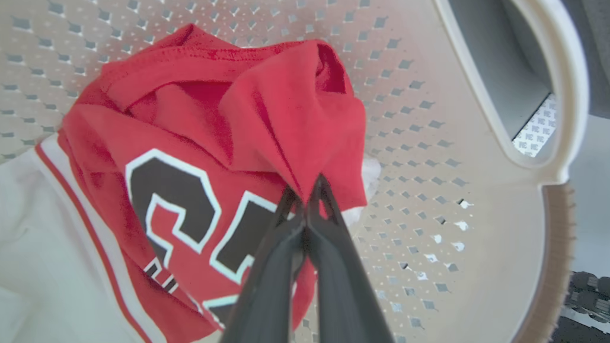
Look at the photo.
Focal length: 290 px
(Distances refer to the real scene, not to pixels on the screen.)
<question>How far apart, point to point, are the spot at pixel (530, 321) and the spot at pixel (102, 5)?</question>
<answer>It's about 8.7 in.</answer>
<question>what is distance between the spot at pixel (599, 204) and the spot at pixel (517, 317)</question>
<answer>roughly 18.5 in</answer>
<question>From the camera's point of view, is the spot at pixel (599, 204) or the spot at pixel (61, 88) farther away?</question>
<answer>The spot at pixel (599, 204) is further away.</answer>
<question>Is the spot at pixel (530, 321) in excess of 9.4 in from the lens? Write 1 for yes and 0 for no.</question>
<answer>0</answer>
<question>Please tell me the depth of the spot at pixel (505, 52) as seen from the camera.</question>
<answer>Roughly 11.3 in.</answer>
